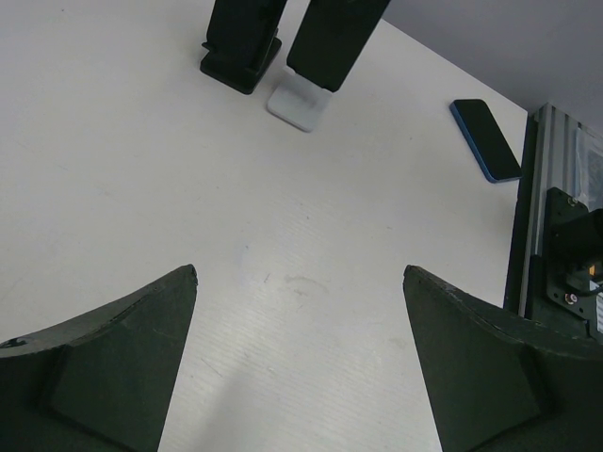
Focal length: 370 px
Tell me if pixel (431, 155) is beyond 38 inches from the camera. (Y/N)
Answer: N
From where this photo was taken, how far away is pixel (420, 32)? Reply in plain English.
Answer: Close to 26.0 inches.
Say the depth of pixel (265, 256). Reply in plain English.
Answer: I'd estimate 14.7 inches.
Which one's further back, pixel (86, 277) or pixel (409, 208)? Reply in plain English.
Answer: The more distant is pixel (409, 208).
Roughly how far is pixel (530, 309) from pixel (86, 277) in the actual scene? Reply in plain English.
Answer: About 19.4 inches apart.
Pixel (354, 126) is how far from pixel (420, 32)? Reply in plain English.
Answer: Roughly 12.3 inches in a straight line.
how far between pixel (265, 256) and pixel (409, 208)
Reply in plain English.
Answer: I'd say 7.9 inches.
